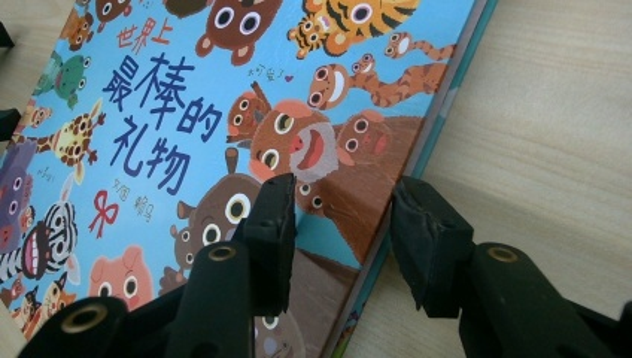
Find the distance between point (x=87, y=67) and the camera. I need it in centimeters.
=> 20.3 centimeters.
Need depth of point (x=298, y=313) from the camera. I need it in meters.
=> 0.095 meters.
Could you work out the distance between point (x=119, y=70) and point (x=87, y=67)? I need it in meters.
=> 0.035 meters.
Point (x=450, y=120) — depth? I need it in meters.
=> 0.118 meters.
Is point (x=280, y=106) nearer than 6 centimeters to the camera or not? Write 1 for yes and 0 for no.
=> 0
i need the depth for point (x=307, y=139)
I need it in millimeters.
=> 107 millimeters.
